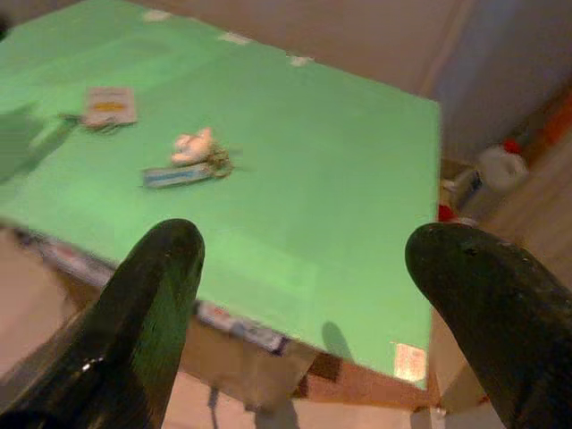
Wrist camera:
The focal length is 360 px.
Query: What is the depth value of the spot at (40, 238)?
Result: about 317 millimeters
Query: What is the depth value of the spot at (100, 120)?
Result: about 401 millimeters
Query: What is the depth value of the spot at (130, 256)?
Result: about 78 millimeters
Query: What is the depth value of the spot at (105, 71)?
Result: about 475 millimeters
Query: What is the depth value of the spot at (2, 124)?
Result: about 378 millimeters
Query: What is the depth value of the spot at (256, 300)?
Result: about 302 millimeters
